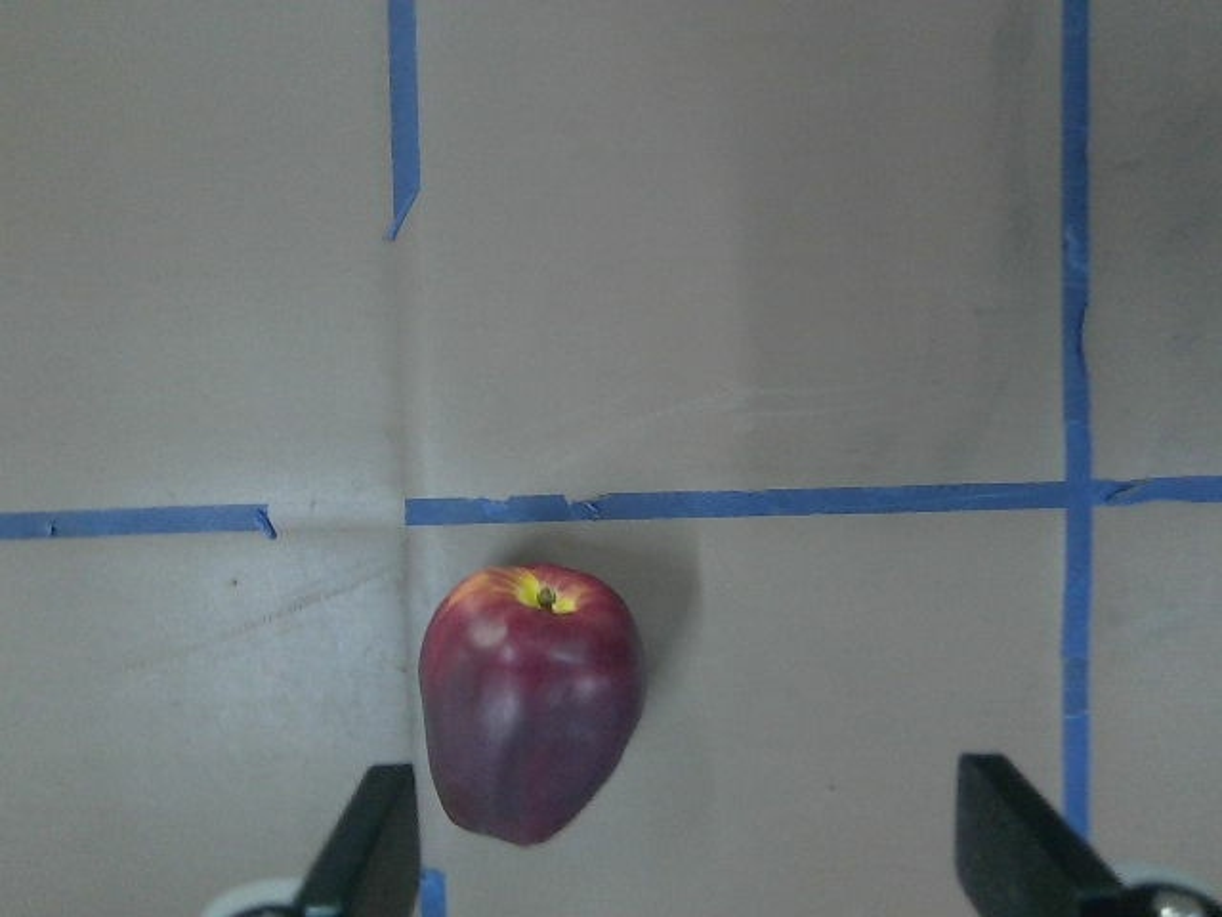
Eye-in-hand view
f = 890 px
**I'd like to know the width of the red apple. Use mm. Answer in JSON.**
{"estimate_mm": 73}

